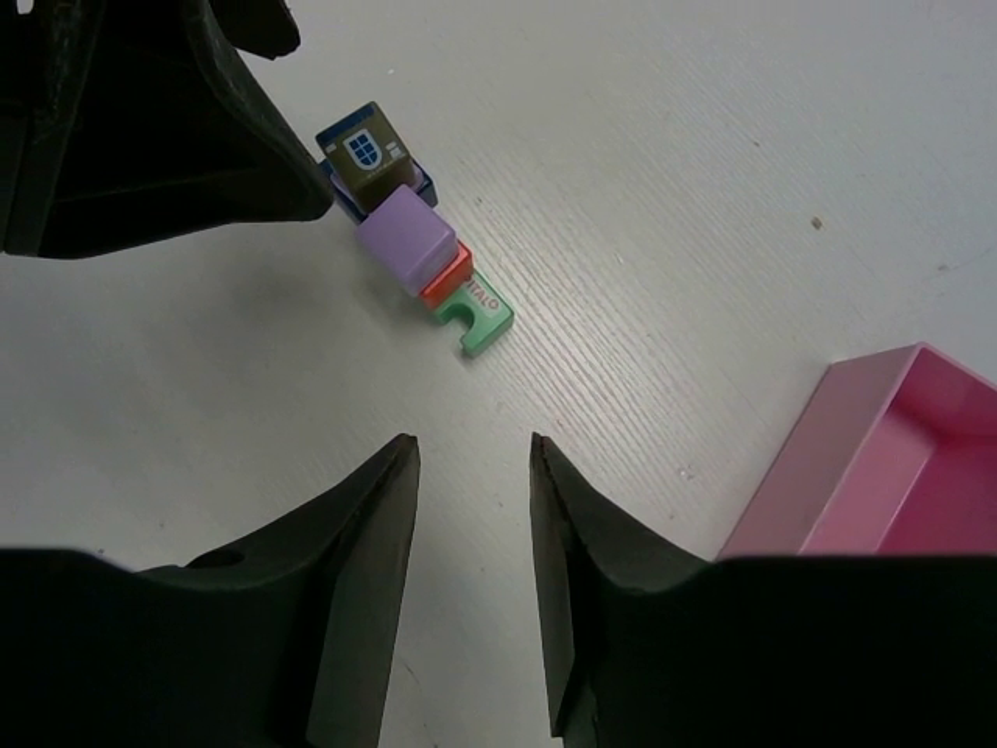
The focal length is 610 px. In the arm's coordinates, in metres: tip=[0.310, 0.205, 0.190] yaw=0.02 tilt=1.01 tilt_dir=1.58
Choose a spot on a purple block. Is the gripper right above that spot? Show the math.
Purple block: at (413, 242)
Where the gripper would land: (484, 453)
Error right in the image ≈ -0.027 m
Error up in the image ≈ 0.084 m
Image right, in the arm's axes = (cos(yaw), sin(yaw)) = (cos(0.02), sin(0.02)) = (1.000, 0.020)
Image up, in the arm's axes = (-sin(yaw), cos(yaw)) = (-0.020, 1.000)
Move = error right × image right + error up × image up = -0.027 × (1.000, 0.020) + 0.084 × (-0.020, 1.000) = (-0.029, 0.083) m
New position = tip + move = (0.310, 0.205) + (-0.029, 0.083) = (0.281, 0.288) m
Distance to move = √((-0.029)² + 0.083²) = 0.088 m
Lined up (within 0.02 m)? 0.088 ≥ 0.02, so no
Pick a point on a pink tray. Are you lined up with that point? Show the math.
Pink tray: at (884, 468)
Where the gripper would land: (484, 453)
Error right in the image ≈ 0.213 m
Error up in the image ≈ -0.006 m
Image right, in the arm's axes = (cos(yaw), sin(yaw)) = (cos(0.02), sin(0.02)) = (1.000, 0.020)
Image up, in the arm's axes = (-sin(yaw), cos(yaw)) = (-0.020, 1.000)
Move = error right × image right + error up × image up = 0.213 × (1.000, 0.020) + (-0.006) × (-0.020, 1.000) = (0.213, -0.002) m
New position = tip + move = (0.310, 0.205) + (0.213, -0.002) = (0.523, 0.203) m
Distance to move = √(0.213² + (-0.002)²) = 0.213 m
Lined up (within 0.02 m)? 0.213 ≥ 0.02, so no
